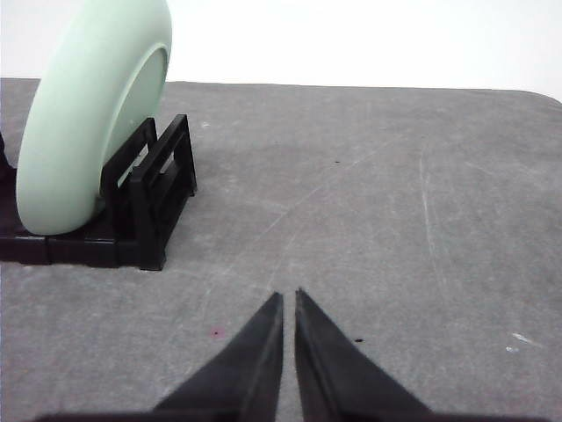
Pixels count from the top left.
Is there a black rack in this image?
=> yes
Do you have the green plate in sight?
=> yes
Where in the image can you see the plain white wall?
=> (369, 40)
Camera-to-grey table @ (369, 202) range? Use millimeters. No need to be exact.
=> ~383 mm
